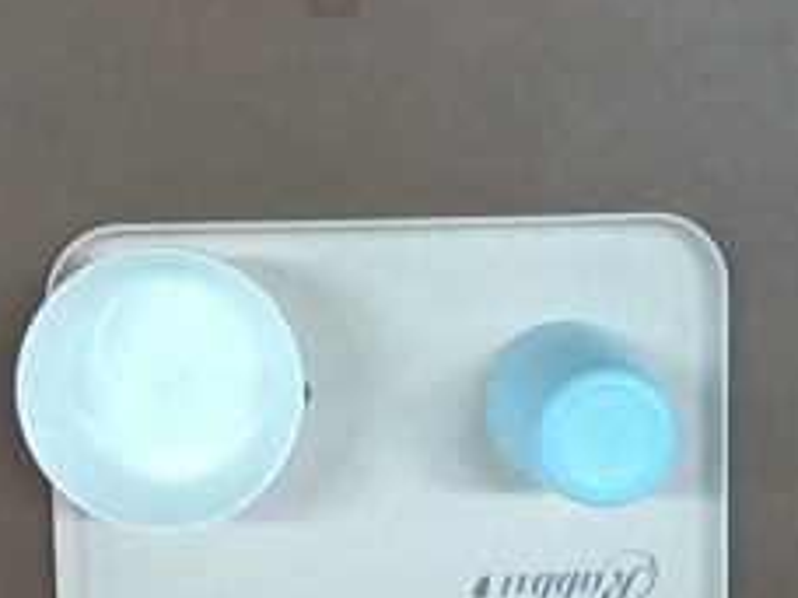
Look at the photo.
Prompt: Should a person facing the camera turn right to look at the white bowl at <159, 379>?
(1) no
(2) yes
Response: (2)

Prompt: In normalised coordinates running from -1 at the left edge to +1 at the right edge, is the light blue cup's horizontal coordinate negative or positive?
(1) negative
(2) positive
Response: (2)

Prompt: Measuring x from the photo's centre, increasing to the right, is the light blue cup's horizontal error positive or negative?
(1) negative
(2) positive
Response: (2)

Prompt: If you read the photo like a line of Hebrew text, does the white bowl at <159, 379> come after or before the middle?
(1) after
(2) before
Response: (1)

